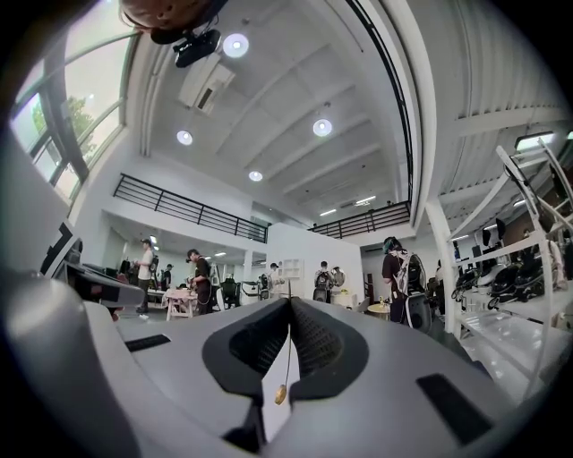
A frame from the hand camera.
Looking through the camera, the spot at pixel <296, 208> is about 9.45 meters away.
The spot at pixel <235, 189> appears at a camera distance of 6.26 meters.
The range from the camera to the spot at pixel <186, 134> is 3.35 meters.
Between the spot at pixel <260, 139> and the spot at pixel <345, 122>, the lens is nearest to the spot at pixel <345, 122>.
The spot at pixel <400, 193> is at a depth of 6.33 meters.
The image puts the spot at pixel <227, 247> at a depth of 5.51 meters.
